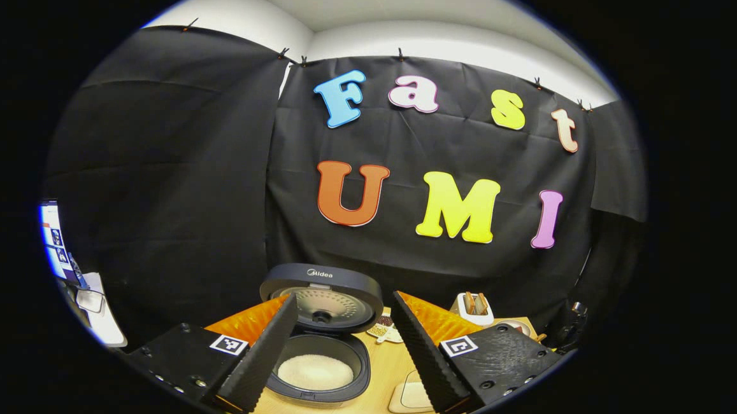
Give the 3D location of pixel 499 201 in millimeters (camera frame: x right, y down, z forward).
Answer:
(551, -29, 725)

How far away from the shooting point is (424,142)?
0.78m

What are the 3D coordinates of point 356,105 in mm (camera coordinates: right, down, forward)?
(-45, -517, 810)

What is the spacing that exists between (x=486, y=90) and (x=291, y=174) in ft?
3.35

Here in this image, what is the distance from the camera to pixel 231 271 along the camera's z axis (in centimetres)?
73.9

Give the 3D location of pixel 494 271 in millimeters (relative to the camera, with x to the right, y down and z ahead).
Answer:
(550, 311, 715)

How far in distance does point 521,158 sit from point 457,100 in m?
0.40

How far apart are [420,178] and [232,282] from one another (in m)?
1.00

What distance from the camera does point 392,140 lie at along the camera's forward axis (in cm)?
80.2

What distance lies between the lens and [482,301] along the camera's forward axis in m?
0.52

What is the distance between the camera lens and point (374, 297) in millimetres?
271

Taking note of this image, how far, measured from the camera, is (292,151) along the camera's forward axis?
0.85 metres

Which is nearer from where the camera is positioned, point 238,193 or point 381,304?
point 381,304

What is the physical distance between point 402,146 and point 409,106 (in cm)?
21.3

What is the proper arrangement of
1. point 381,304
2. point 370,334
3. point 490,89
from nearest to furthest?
point 381,304
point 370,334
point 490,89

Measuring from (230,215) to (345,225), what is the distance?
1.664ft

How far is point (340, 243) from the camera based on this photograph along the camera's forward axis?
85.4 cm

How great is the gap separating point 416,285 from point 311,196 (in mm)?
638

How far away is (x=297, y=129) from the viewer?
845 millimetres

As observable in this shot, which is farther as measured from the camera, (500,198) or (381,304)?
(500,198)

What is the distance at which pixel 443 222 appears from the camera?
784 mm

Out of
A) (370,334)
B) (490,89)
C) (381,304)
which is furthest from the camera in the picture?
(490,89)
